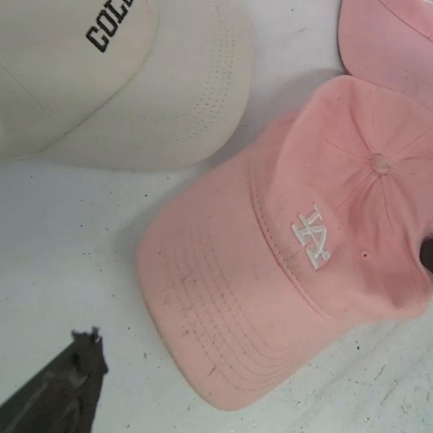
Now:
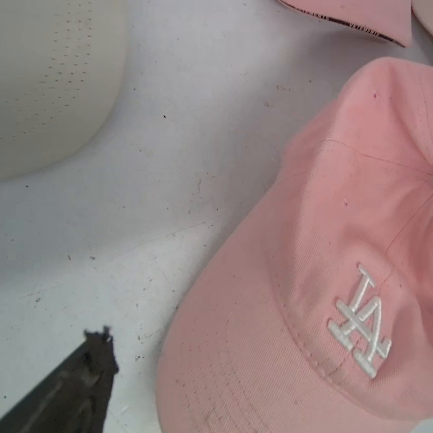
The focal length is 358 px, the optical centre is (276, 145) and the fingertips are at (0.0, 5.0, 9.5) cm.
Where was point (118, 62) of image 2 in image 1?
[242, 104]
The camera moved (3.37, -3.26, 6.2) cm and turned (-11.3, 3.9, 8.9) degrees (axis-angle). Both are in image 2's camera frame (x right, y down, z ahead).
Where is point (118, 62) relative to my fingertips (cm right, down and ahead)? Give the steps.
Same point in image 1: (242, 104)
Lens distortion: small
With the camera's turn undone = (242, 104) rotated by (11.3, -3.9, -8.9) degrees = (203, 37)
Disparity in x = 203 - 118 = 85 px
Pixels from centre = 203 - 276 = -73 px
Depth = (focal length × move right - pixels from centre × move ahead) / disparity = (358 × 3.37 - (-73) × 6.2) / 85 = (1206.46 - (-452.6)) / 85 = 1659.06 / 85 = 19.5 cm
Right of the camera ≈ -8.7 cm
Down from the camera ≈ -4.2 cm
Offset = (right, down, depth) - fingertips = (-8.7, -4.2, 19.5) - (0.0, 5.0, 9.5) = (-8.7, -9.2, 10.0) cm
Between the fingers? no
